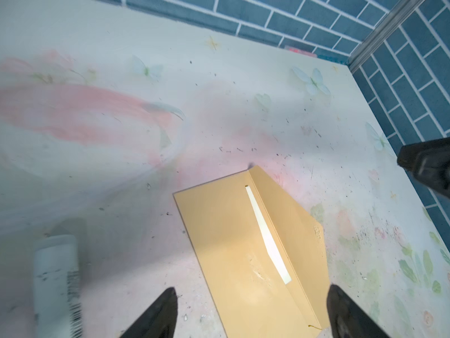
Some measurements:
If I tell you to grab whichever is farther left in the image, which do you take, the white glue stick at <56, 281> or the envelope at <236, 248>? The white glue stick.
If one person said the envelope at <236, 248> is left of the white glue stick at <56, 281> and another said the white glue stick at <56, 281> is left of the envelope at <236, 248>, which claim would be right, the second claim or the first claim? The second claim.
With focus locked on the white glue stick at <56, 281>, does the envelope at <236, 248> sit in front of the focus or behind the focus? Behind the focus.
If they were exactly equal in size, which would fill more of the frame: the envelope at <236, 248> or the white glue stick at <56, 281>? The white glue stick.
